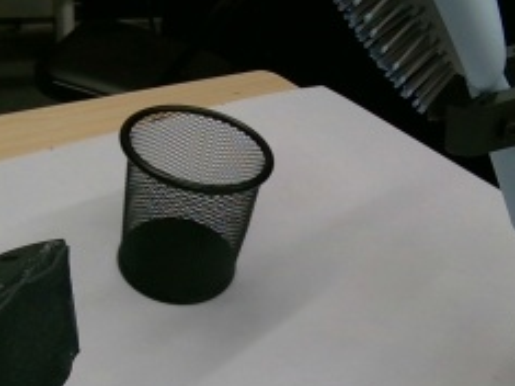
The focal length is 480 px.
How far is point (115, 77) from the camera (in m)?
1.003
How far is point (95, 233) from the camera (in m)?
0.344
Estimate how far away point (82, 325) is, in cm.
28.6
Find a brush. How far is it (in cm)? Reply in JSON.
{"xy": [432, 36], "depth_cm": 15.3}
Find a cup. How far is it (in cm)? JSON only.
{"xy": [200, 159], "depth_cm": 33.2}
